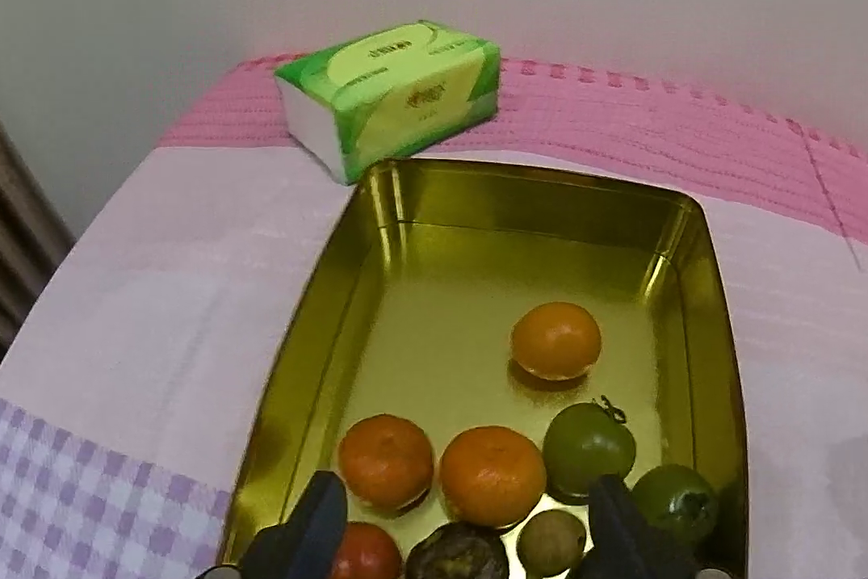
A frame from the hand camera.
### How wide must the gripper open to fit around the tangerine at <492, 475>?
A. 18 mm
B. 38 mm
B. 38 mm

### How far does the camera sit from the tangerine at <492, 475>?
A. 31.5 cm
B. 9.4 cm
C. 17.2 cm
C. 17.2 cm

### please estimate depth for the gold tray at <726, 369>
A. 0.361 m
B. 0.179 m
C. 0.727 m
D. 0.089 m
B. 0.179 m

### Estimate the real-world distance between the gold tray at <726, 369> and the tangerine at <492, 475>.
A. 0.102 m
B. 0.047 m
A. 0.102 m

